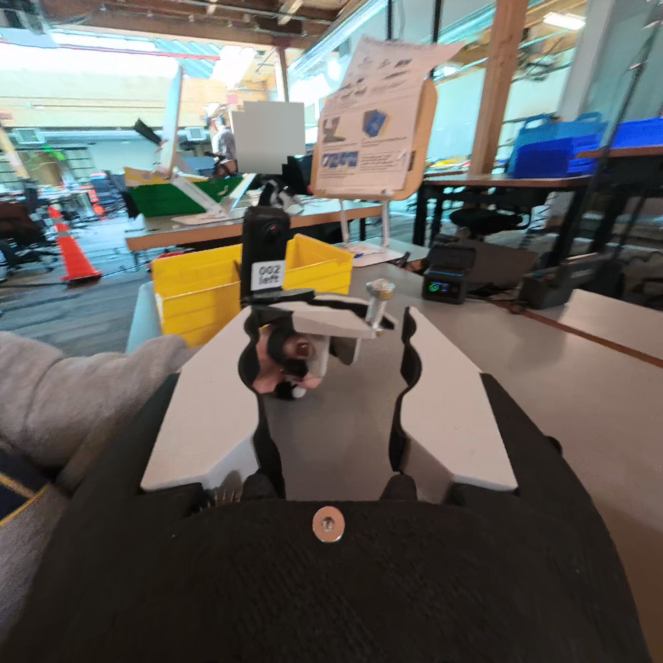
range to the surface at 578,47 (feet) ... 9
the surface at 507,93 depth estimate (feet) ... 8
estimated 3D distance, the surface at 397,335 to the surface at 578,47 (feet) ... 14
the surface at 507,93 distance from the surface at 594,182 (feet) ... 6
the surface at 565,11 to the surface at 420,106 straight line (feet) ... 14
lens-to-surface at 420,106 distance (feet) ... 2
